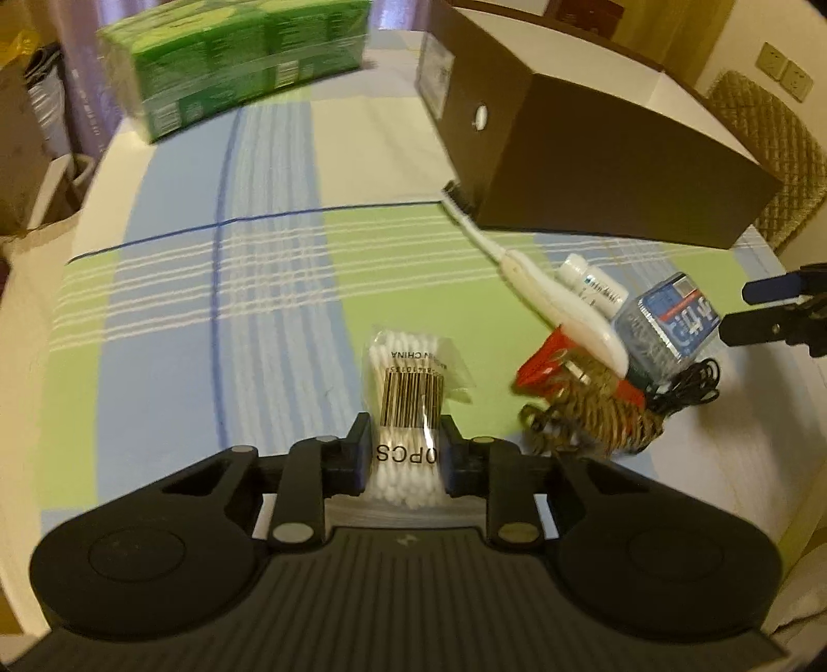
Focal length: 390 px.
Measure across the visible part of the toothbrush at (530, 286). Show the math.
Actual size ≈ 2.0 cm
Edge pixels: (521, 297), (543, 272)
Size in pixels = √((543 - 521)² + (297 - 272)²) = 33 px
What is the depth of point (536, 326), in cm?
22.2
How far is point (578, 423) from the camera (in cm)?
15.6
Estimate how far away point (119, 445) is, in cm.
14.5
